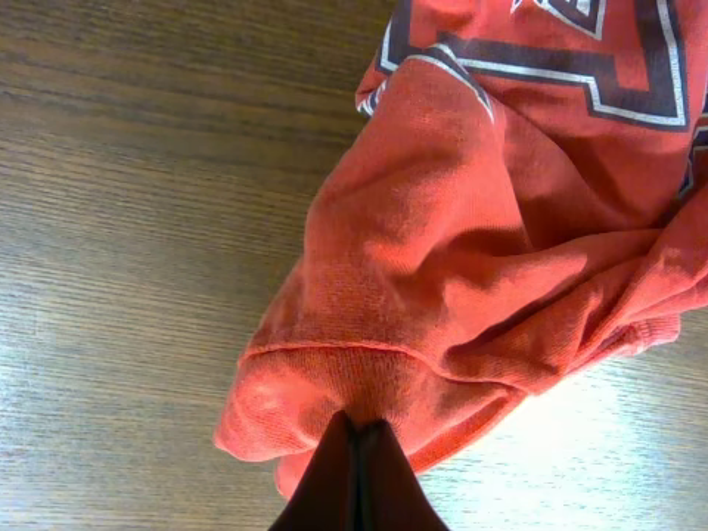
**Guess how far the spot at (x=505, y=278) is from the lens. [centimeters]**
15.8 centimeters

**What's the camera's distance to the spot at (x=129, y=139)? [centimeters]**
16.6 centimeters

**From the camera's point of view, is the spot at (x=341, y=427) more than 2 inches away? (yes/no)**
yes

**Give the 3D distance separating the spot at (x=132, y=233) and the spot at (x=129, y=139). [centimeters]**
3.4 centimeters

